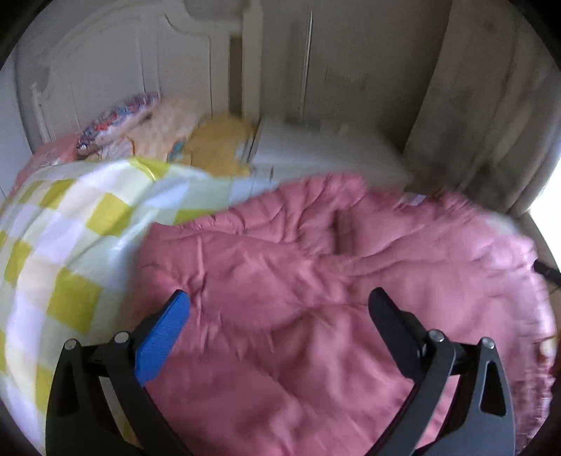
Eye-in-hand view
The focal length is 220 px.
Query: Roughly how far is the spot at x=196, y=135 from the spot at x=122, y=96 in the actual scene, in inches?
Result: roughly 21 in
Query: Checking: how far is the spot at x=122, y=96 from my camera right now, in inches?
Result: The spot at x=122, y=96 sits about 26 in away.
Query: Which has more distance from the camera: the spot at x=108, y=321 or the spot at x=180, y=99?
Result: The spot at x=180, y=99.
Query: How far back from the lens is the spot at x=221, y=141, in inches?
Result: Depth: 26 in.
Query: What's the depth of the spot at x=196, y=135 in this frame, in inches?
Result: 27 in, roughly.
Query: Give me the range from the camera to the spot at x=411, y=175. Report lengths in inches.
Result: Roughly 25 in from the viewpoint.
